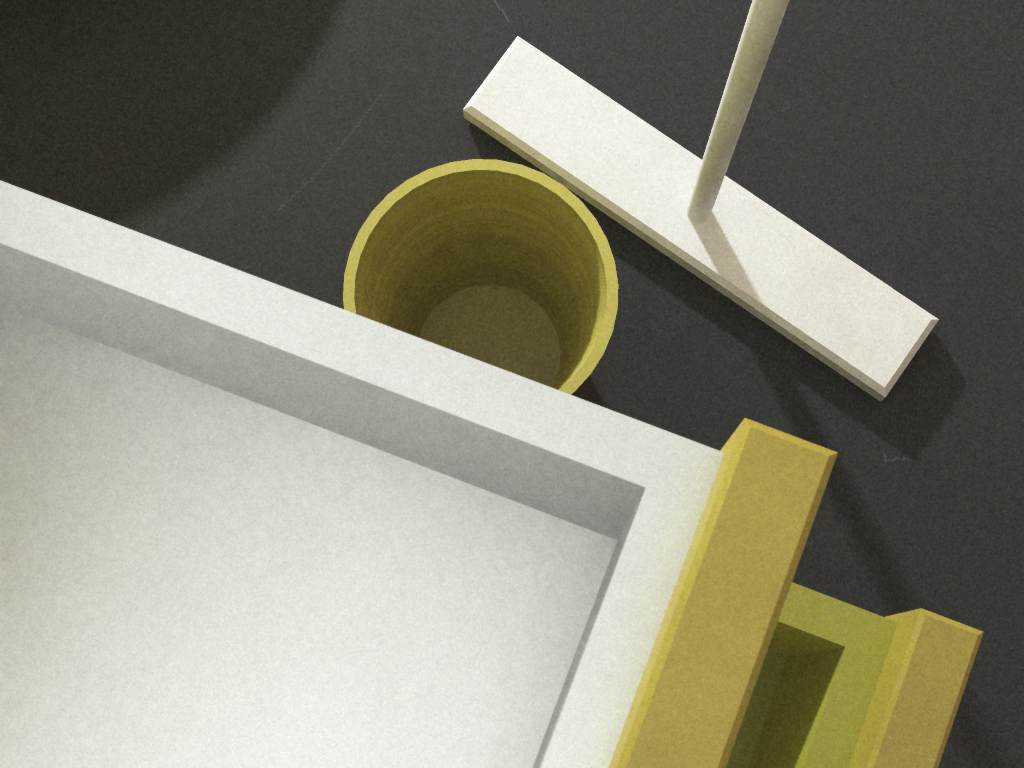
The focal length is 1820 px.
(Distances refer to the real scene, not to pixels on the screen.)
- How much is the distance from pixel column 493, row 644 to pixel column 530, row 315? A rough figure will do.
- Approx. 27 cm
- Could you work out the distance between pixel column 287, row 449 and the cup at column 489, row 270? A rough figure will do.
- Approx. 25 cm
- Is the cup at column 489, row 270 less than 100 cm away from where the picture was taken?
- Yes
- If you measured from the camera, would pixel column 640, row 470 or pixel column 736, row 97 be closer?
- Pixel column 640, row 470
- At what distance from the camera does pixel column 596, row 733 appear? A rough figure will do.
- Approx. 23 cm
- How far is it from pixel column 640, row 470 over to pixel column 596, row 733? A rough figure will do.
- Approx. 3 cm
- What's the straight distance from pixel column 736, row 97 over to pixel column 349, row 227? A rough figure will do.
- Approx. 17 cm
